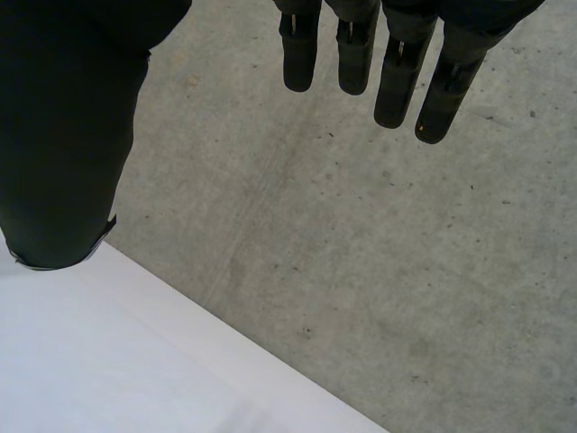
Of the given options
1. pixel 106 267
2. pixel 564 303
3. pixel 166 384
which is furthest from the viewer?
pixel 106 267

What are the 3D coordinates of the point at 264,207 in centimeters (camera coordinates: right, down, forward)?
(-4.1, -1.3, 70.7)

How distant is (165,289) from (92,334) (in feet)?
0.817

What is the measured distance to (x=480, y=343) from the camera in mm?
591

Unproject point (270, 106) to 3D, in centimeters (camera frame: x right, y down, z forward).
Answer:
(-3.1, -21.5, 71.5)

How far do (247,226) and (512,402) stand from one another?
547 mm

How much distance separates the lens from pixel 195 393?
46.4 centimetres

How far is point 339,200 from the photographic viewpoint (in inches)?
26.27

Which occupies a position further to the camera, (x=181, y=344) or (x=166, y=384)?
(x=181, y=344)

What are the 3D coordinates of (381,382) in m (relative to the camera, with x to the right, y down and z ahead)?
(0.172, 0.302, 0.630)

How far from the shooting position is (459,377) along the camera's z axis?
597mm

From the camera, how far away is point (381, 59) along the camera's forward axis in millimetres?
658

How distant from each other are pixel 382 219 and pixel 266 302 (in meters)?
0.274

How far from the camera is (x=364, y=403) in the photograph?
636mm

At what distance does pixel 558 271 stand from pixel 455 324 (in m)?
0.181

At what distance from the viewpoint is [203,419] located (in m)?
0.427

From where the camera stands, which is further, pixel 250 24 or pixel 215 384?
pixel 250 24

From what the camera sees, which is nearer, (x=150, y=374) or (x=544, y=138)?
(x=150, y=374)

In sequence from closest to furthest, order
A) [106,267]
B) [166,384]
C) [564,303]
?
[166,384], [564,303], [106,267]

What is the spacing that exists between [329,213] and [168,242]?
35.3cm

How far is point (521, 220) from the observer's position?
58.3 cm

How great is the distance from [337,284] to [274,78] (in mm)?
424

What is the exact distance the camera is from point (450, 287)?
60.7 centimetres
